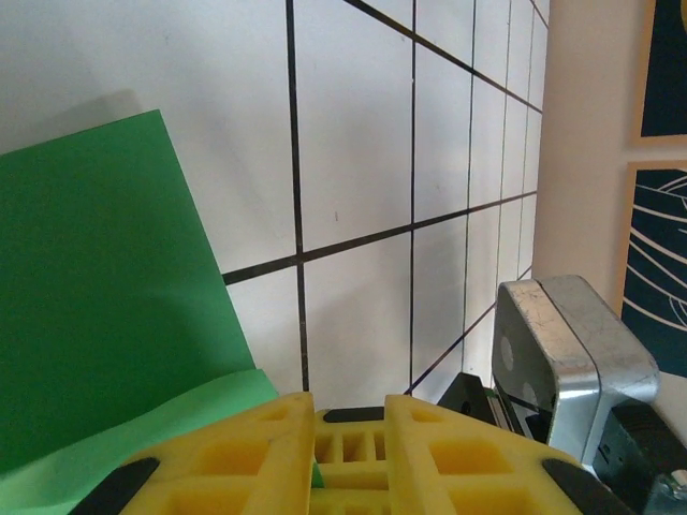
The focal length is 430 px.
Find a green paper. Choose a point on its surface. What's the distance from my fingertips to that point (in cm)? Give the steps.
Where the fingertips would meet: pixel (347, 414), depth ≈ 9.4 cm
Green paper: pixel (118, 317), depth ≈ 10.2 cm
Ahead = object depth - fingertip depth = 10.2 - 9.4 = 0.8 cm
Right of the fingertips ≈ -5.5 cm
Down from the fingertips ≈ -2.0 cm
Total distance = √(ahead² + right² + down²) = √(0.8² + (-5.5)² + (-2.0)²) = 5.9 cm
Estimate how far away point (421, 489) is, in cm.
5.8
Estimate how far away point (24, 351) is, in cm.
8.6
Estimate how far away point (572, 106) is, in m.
0.566
